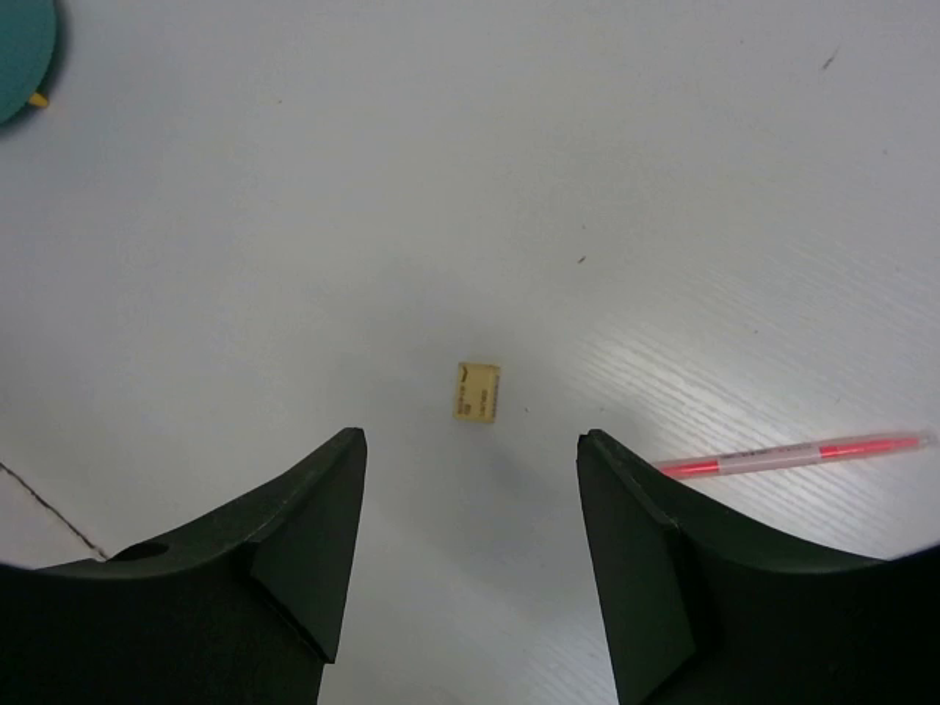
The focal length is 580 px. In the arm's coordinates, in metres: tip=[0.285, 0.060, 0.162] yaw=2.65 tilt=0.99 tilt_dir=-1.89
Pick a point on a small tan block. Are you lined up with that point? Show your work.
Small tan block: pixel (475, 391)
Where the gripper would land if lowered vertically: (556, 434)
Error right in the image: about -0.043 m
Error up in the image: about 0.023 m
Image right, in the arm's axes = (cos(yaw), sin(yaw)) = (cos(2.65), sin(2.65)) = (-0.882, 0.472)
Image up, in the arm's axes = (-sin(yaw), cos(yaw)) = (-0.472, -0.882)
Move = error right * image right + error up * image up = -0.043 * (-0.882, 0.472) + 0.023 * (-0.472, -0.882) = (0.027, -0.041) m
Target = tip + move = (0.285, 0.060) + (0.027, -0.041) = (0.312, 0.019) m
Length of the move = sqrt(0.027^2 + (-0.041)^2) = 0.049 m
Lined up (within 0.02 m)? 0.049 >= 0.02, so no
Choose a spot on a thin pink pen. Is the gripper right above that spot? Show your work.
Thin pink pen: pixel (793, 454)
Where the gripper would land if lowered vertically: (556, 434)
Error right in the image: about 0.119 m
Error up in the image: about -0.011 m
Image right, in the arm's axes = (cos(yaw), sin(yaw)) = (cos(2.65), sin(2.65)) = (-0.882, 0.472)
Image up, in the arm's axes = (-sin(yaw), cos(yaw)) = (-0.472, -0.882)
Move = error right * image right + error up * image up = 0.119 * (-0.882, 0.472) + (-0.011) * (-0.472, -0.882) = (-0.100, 0.066) m
Target = tip + move = (0.285, 0.060) + (-0.100, 0.066) = (0.185, 0.126) m
Length of the move = sqrt((-0.100)^2 + 0.066^2) = 0.120 m
Lined up (within 0.02 m)? 0.120 >= 0.02, so no
